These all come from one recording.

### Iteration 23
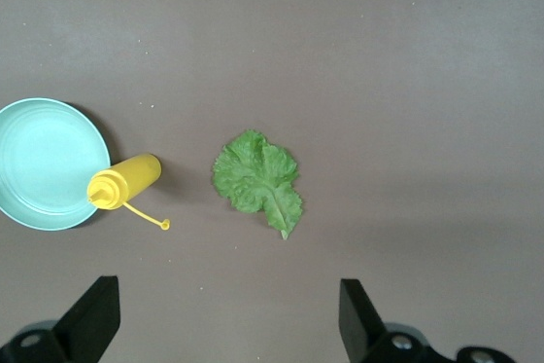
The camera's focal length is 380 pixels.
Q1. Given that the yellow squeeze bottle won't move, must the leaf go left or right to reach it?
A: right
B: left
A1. B


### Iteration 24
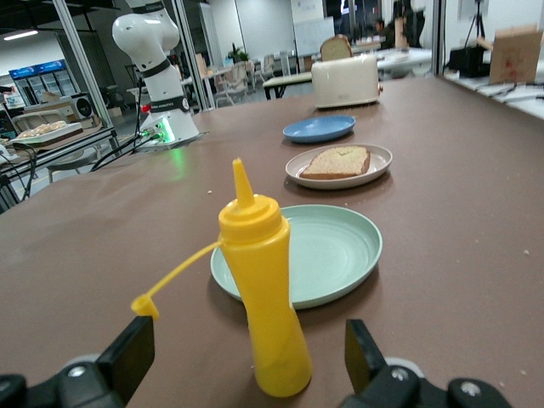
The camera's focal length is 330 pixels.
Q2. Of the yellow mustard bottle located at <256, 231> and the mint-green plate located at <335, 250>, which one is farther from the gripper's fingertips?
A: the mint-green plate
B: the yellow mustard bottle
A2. A

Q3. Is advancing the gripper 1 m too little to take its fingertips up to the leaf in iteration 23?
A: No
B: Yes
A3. A

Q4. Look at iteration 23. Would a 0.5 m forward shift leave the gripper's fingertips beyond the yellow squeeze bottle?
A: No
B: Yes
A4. B

